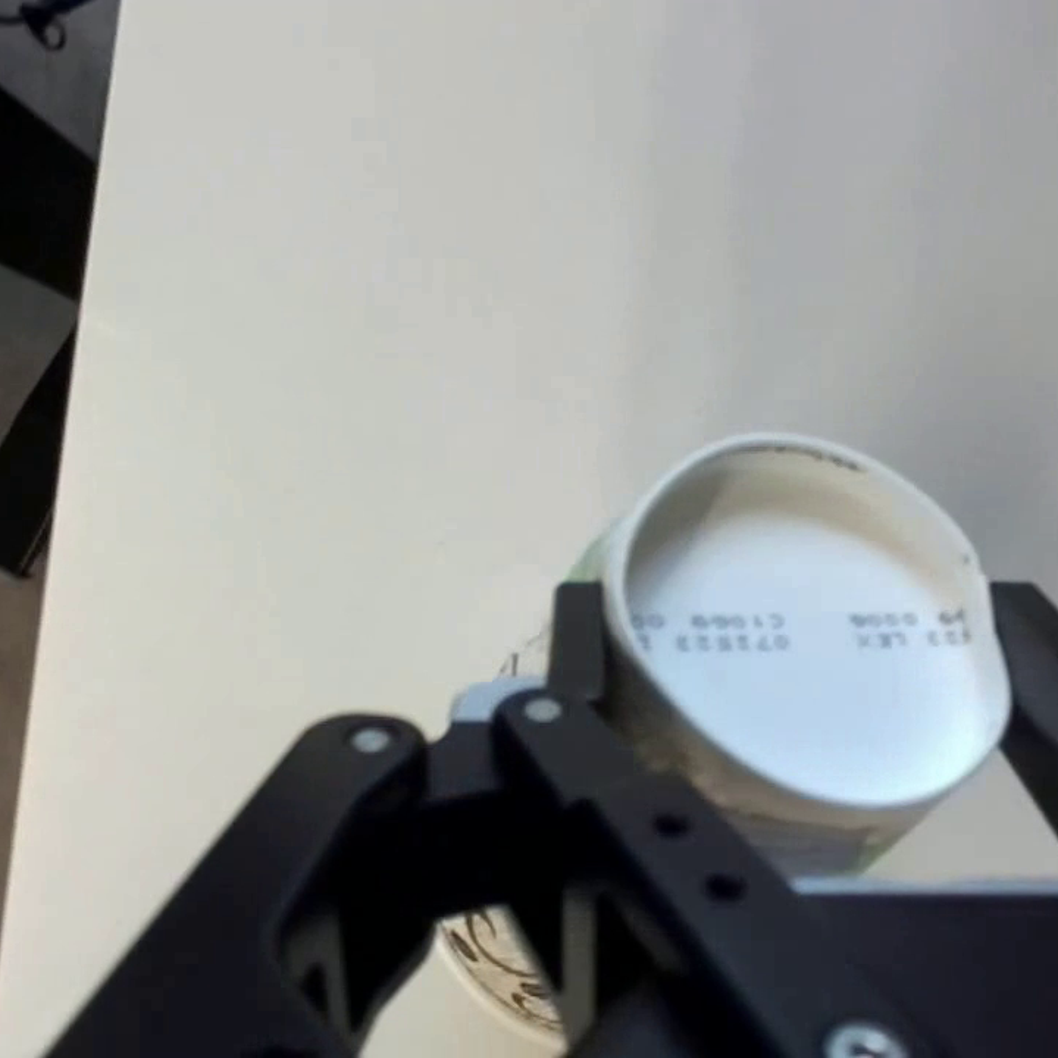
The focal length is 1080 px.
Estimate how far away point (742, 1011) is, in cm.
7.2
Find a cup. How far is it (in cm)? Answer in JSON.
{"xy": [811, 688], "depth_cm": 15.1}
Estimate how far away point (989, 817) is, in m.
0.274
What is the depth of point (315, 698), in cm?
27.4
